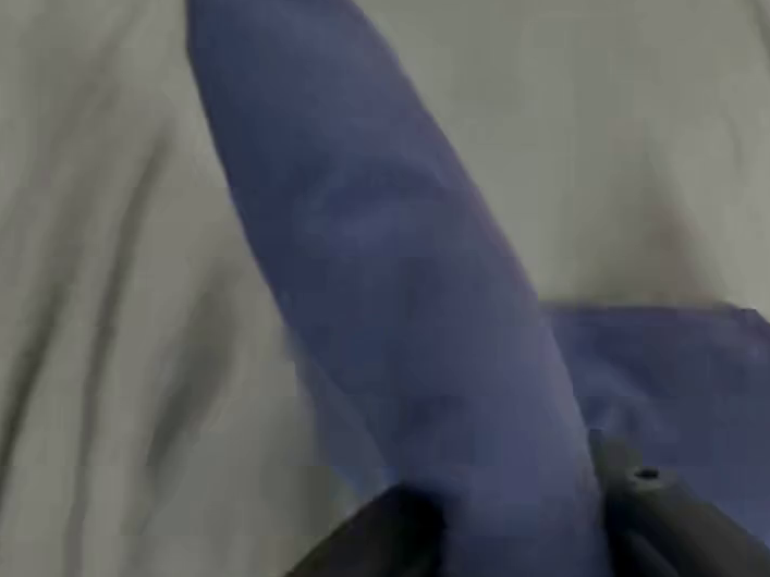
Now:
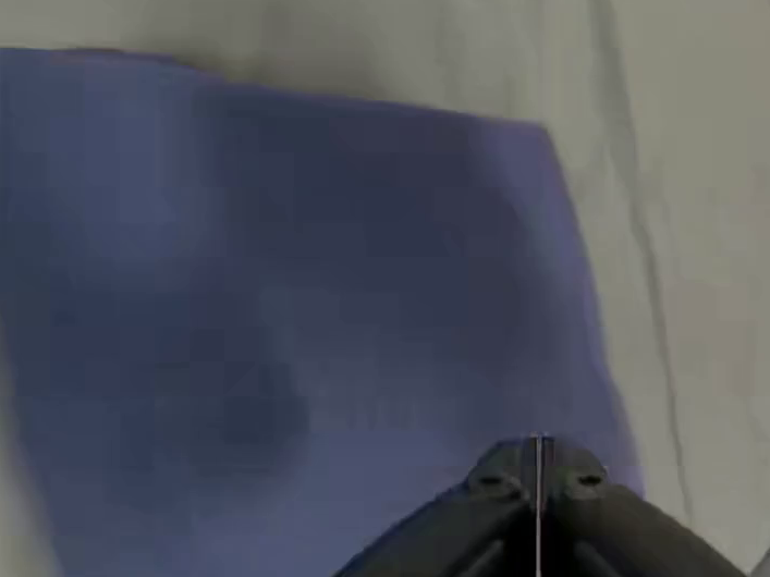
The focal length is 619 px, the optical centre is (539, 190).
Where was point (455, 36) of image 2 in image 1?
[766, 253]
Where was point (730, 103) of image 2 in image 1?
out of view
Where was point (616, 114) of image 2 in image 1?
out of view
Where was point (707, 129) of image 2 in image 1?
out of view
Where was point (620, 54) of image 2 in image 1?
out of view
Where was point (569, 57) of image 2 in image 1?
out of view
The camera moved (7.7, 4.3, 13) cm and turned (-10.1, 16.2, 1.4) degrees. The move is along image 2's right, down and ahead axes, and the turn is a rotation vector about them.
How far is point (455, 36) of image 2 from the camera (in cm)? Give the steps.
Same point in image 1: (766, 253)
Lens distortion: too large to triangulate
Estimated depth: about 29.7 cm
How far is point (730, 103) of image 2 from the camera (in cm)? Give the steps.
Same point in image 1: out of view, so can't triangulate
Estimated depth: about 49.9 cm
